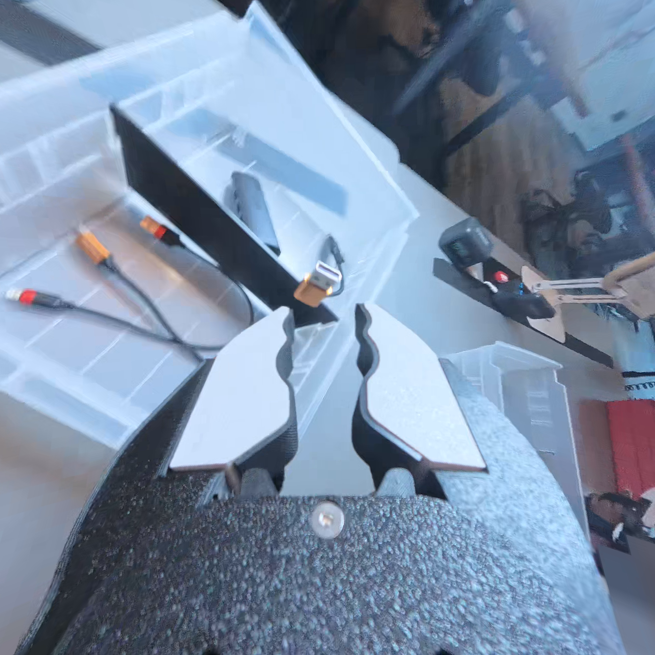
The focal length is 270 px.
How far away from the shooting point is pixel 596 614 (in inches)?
1.67

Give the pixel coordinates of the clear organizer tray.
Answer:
(354, 166)

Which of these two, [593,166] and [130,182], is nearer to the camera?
[130,182]

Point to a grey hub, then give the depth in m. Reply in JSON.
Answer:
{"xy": [253, 212], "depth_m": 0.248}

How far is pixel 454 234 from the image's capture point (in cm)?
48.5

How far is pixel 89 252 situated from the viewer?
20.6cm

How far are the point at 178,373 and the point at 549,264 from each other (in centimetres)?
351.5

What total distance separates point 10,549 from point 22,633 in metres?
0.047

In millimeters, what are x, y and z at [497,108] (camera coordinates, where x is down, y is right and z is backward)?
(-1325, 1026, -1661)

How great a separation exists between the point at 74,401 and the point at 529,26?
5.889ft

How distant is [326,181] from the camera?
0.979ft

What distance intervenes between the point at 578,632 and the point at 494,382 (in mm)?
356

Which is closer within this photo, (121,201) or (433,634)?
(433,634)

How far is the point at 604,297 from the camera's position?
2.232 ft

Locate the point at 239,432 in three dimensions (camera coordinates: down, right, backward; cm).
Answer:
(2.6, -2.2, -6.9)

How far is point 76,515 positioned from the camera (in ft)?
0.590

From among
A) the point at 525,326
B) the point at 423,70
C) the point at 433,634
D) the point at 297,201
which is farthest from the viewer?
the point at 525,326

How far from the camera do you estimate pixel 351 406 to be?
1.048ft

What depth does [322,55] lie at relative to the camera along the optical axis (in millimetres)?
1455
